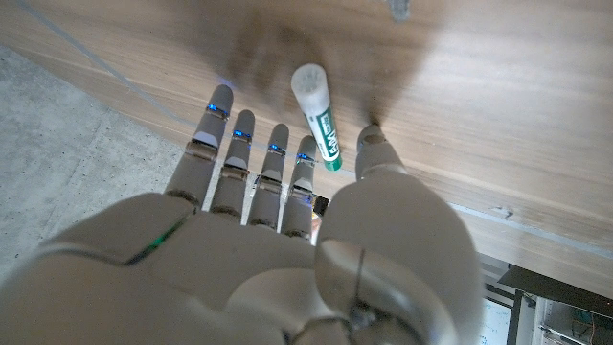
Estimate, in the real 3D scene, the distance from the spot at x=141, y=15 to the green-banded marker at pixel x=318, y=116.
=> around 12.1 centimeters
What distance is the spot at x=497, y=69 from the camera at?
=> around 8.0 centimeters
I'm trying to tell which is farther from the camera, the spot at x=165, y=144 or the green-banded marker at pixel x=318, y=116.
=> the spot at x=165, y=144
